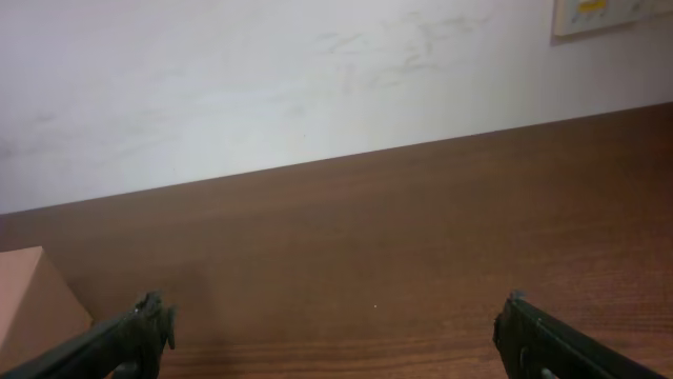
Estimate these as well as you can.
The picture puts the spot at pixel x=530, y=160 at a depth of 494 millimetres.
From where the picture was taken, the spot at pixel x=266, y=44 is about 544 millimetres away.
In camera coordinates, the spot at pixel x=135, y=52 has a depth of 553 millimetres.
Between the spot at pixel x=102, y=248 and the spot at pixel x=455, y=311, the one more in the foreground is the spot at pixel x=455, y=311.
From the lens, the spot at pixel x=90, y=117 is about 608 millimetres away.
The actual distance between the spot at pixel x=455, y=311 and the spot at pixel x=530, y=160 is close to 306 millimetres.
